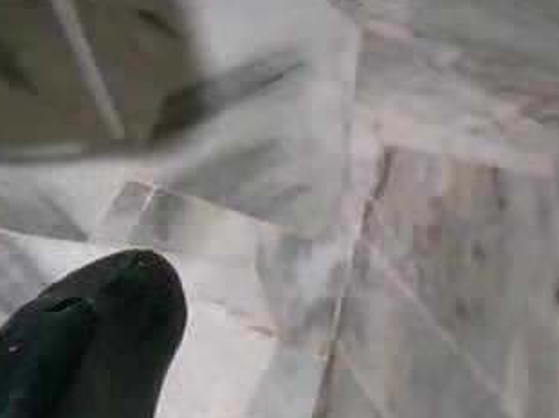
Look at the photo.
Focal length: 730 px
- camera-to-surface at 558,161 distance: 128 cm.
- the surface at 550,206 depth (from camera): 119 cm.
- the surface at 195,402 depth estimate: 88 cm.
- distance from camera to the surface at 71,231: 104 cm.
